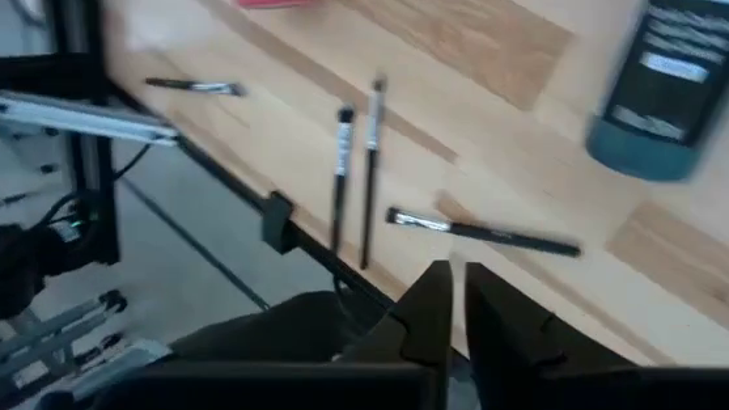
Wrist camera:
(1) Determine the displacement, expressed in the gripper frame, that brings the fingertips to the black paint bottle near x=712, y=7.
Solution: Right by 8.9 cm, up by 6.9 cm and forward by 6.2 cm
